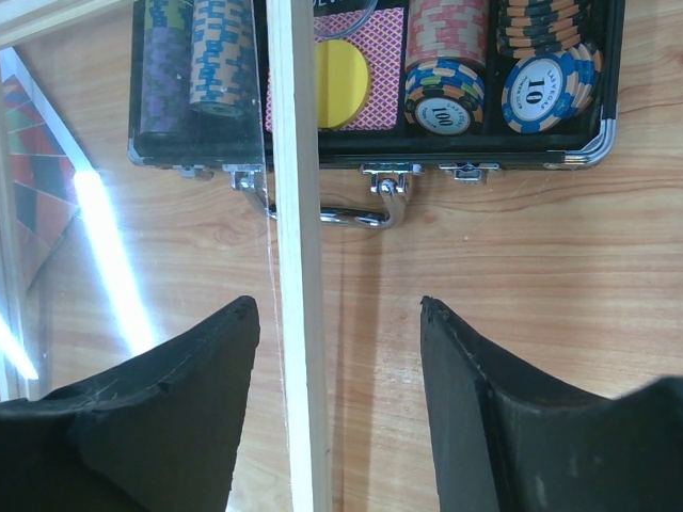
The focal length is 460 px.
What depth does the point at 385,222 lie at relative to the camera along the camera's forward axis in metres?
0.264

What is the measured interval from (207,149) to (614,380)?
0.262 m

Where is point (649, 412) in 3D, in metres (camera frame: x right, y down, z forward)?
(0.025, 0.012, 0.036)

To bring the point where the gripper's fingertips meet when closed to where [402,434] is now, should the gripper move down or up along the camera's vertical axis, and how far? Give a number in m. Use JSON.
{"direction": "down", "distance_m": 0.089}

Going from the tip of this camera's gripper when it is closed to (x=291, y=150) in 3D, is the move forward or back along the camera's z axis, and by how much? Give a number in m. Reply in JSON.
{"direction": "forward", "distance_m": 0.068}

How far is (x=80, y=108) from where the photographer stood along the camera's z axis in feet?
1.317

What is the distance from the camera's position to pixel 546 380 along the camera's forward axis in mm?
81

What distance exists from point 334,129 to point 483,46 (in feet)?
0.294

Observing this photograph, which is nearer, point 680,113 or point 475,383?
point 475,383

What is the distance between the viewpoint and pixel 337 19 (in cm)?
25.8

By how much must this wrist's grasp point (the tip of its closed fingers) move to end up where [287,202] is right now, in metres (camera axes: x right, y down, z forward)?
(-0.024, -0.043, 0.074)

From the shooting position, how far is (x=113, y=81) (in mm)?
381

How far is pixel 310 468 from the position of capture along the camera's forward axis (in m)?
0.249

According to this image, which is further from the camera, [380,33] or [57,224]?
[57,224]

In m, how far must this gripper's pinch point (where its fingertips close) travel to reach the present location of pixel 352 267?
0.137

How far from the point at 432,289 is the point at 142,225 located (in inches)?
9.54

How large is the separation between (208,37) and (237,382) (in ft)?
0.747

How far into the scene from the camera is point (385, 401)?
277 mm

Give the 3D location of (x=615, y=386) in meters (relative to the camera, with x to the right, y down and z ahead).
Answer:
(0.135, 0.064, 0.221)

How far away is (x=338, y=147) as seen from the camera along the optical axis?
0.804 ft

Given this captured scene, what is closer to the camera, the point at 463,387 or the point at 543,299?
the point at 463,387

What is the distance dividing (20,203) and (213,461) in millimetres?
450

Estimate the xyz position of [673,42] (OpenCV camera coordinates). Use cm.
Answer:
(15.4, -9.9, 20.6)

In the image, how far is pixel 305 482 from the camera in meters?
0.252

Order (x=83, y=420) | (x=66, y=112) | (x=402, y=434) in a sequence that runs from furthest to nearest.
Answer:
(x=66, y=112)
(x=402, y=434)
(x=83, y=420)

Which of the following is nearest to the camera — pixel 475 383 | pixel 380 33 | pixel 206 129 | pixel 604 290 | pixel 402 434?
pixel 475 383

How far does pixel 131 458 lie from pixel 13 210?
1.589 feet
